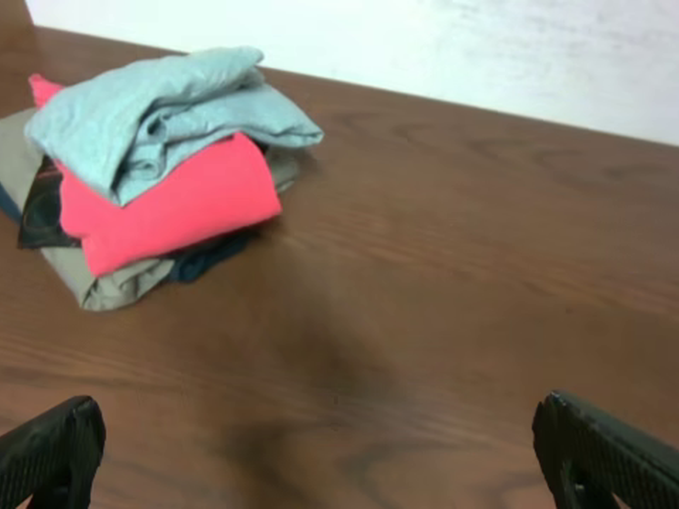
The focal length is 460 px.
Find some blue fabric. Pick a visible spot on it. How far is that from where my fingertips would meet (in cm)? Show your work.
Where the fingertips would meet: pixel (316, 417), depth ≈ 9.5 cm
Blue fabric: pixel (126, 122), depth ≈ 35.5 cm
Forward = object depth - fingertip depth = 35.5 - 9.5 = 26.0 cm
Right of the fingertips ≈ -15.0 cm
Down from the fingertips ≈ -13.6 cm
Distance = √(forward² + right² + down²) = √(26.0² + (-15.0)² + (-13.6)²) = 33.0 cm
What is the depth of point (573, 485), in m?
0.08
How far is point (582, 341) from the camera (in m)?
0.47
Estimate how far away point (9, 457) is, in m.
0.07
